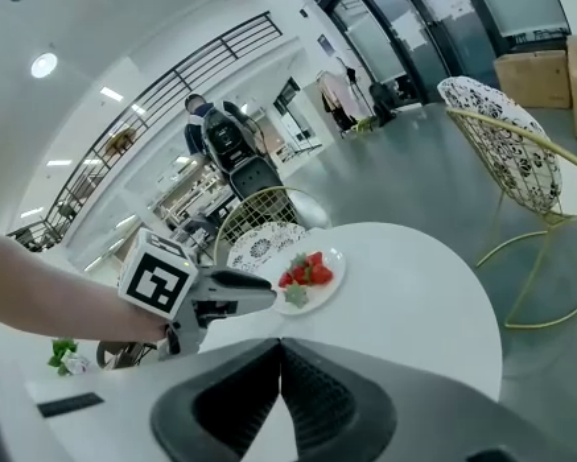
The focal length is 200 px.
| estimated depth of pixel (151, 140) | 362 centimeters |
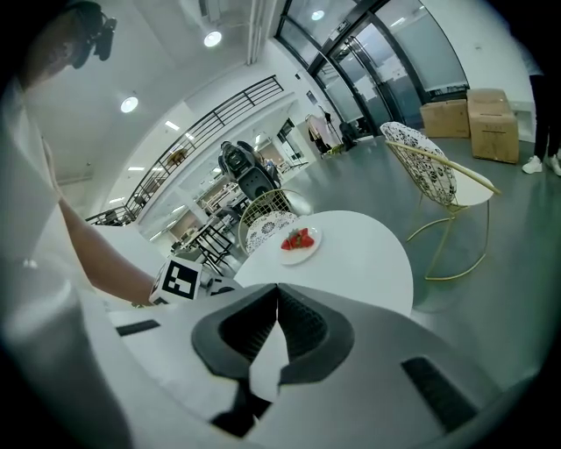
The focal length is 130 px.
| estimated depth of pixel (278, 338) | 20 centimeters |
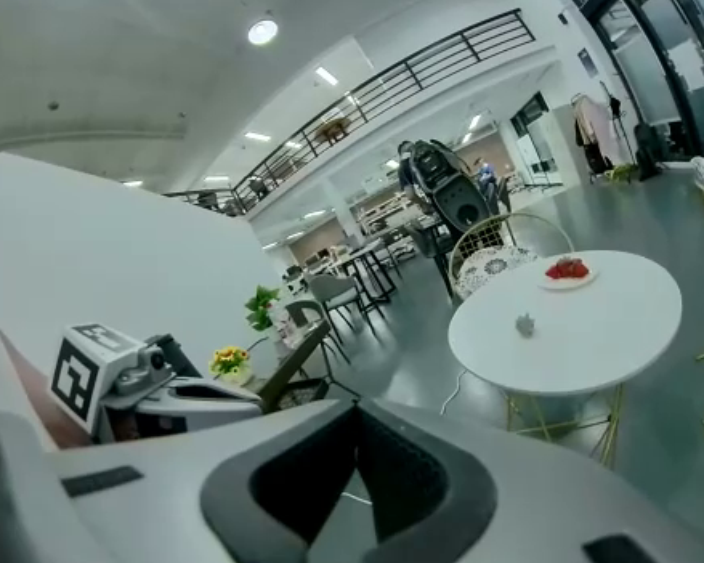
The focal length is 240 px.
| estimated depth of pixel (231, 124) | 470 centimeters |
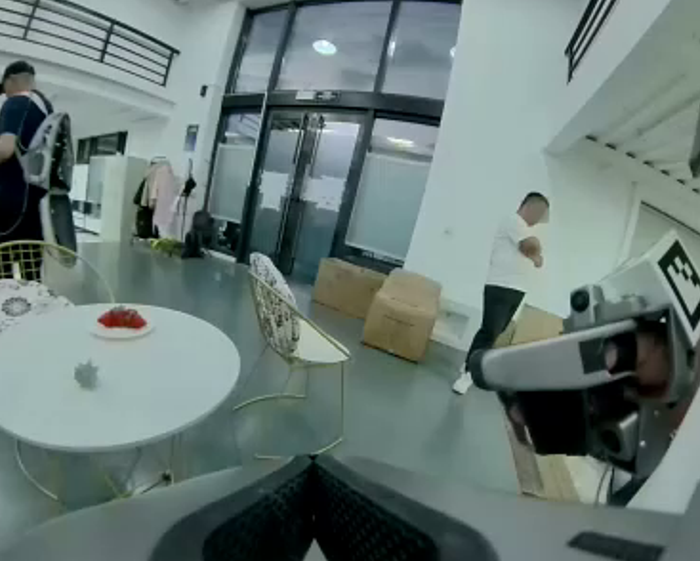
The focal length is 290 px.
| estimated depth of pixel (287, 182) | 408 centimeters |
